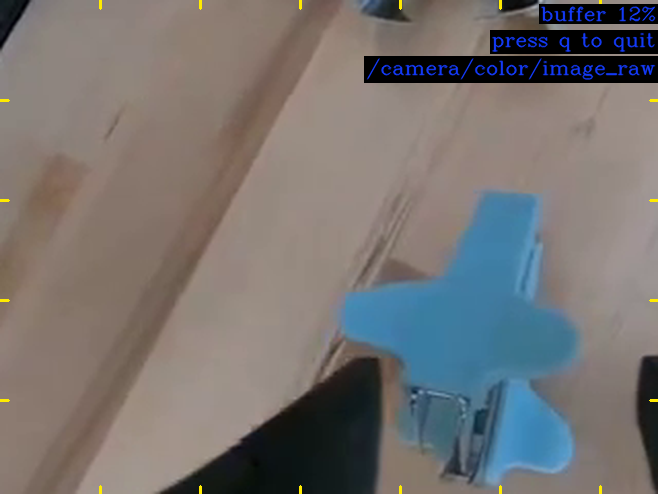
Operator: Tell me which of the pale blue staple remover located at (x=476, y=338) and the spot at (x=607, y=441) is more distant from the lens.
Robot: The spot at (x=607, y=441).
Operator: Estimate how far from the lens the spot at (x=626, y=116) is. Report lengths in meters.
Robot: 0.141 m.
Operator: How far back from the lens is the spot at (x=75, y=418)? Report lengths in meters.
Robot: 0.176 m.
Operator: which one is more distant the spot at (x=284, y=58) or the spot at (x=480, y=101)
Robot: The spot at (x=284, y=58).
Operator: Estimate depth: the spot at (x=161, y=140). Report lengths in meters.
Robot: 0.189 m.
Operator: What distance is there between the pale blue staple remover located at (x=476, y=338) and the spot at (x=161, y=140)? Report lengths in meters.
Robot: 0.115 m.
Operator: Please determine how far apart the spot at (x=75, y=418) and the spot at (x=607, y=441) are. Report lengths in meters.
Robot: 0.127 m.
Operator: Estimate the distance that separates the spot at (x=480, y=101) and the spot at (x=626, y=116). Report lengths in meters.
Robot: 0.034 m.
